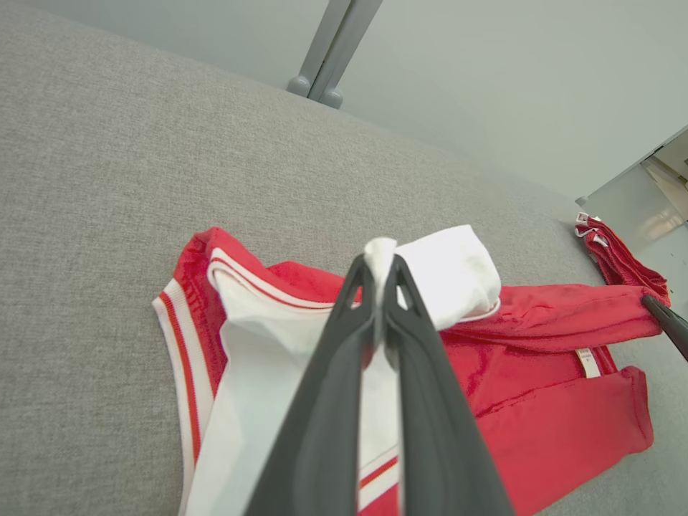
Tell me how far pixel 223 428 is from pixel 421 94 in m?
0.71

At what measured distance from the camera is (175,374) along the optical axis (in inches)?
6.84

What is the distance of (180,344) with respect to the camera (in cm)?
18.0

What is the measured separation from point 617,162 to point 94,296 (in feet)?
4.21

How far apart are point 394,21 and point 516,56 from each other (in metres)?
0.27

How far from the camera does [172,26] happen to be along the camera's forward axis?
21.06 inches

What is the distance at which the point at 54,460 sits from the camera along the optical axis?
0.14 metres

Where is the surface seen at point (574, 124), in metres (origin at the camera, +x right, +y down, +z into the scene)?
(0.586, -0.341, 0.822)

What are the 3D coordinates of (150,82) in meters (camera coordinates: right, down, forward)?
(-0.151, -0.138, 0.274)

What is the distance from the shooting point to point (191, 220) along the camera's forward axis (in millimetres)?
220

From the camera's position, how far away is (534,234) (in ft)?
1.44

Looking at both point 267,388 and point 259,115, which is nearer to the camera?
point 267,388

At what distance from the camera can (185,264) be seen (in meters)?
0.19

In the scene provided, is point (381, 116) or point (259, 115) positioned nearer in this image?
point (259, 115)

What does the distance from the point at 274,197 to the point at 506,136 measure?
771mm

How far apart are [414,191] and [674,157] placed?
4278 mm

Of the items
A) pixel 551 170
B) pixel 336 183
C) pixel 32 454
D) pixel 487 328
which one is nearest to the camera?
pixel 32 454

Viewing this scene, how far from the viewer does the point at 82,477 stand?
0.14m

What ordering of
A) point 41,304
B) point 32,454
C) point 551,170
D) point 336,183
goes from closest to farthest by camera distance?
point 32,454 → point 41,304 → point 336,183 → point 551,170

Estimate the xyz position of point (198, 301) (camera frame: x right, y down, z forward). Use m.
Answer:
(-0.076, 0.023, 0.189)

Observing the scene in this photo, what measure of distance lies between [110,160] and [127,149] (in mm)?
15

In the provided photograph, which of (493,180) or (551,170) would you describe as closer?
(493,180)

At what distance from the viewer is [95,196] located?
20.2 centimetres
